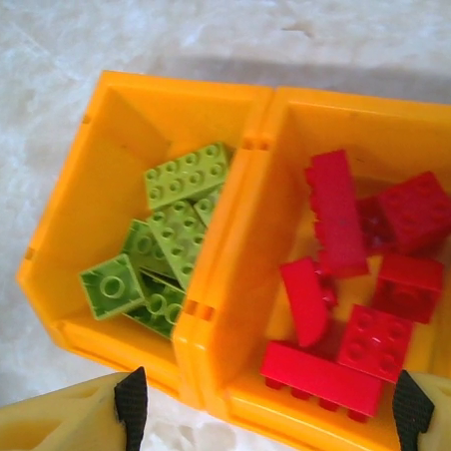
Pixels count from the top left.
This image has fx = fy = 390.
Operator: Am I to the right of the lime green lego @ (188, 177), meaning I should slide left?
[1] Yes
[2] No
Robot: [1]
Operator: Am I to the right of the orange bin @ (393, 140), meaning I should slide left?
[1] Yes
[2] No
Robot: [2]
Operator: Am I to the right of the red lego @ (338, 228), meaning I should slide left?
[1] Yes
[2] No
Robot: [2]
